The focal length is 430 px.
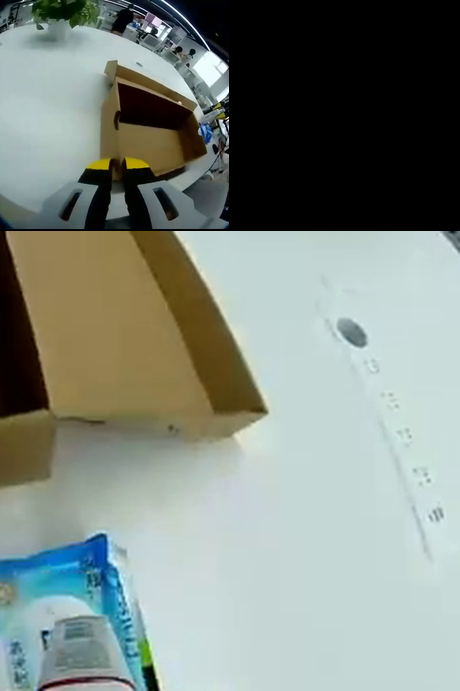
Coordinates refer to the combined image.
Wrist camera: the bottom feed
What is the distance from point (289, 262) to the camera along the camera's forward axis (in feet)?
1.57

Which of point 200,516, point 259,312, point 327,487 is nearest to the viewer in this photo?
point 200,516

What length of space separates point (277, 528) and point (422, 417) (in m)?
0.25

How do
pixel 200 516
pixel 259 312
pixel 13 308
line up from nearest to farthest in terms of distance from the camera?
1. pixel 13 308
2. pixel 200 516
3. pixel 259 312

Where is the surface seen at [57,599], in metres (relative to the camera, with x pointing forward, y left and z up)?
(0.211, 0.093, -0.077)

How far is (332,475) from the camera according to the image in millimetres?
365

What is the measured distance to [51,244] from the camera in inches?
10.61

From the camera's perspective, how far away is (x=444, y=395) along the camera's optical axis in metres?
0.50

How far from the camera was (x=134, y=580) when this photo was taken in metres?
0.27

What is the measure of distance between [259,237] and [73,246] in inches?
10.64

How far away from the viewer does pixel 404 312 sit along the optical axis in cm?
54.1

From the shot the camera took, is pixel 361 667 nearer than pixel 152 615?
No

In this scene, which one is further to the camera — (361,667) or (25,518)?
(361,667)

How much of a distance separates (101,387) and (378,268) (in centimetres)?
51.7

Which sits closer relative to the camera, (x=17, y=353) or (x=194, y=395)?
(x=17, y=353)

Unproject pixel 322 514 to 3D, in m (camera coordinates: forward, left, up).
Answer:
(0.346, -0.077, -0.041)

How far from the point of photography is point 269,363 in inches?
15.33

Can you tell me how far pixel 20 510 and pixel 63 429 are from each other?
0.07 m

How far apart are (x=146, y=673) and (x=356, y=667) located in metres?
0.18

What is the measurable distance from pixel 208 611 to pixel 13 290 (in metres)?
0.25

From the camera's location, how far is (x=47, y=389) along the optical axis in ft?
0.65

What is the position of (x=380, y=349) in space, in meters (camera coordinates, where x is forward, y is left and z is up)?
(0.474, -0.185, 0.132)

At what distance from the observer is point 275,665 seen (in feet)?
0.93
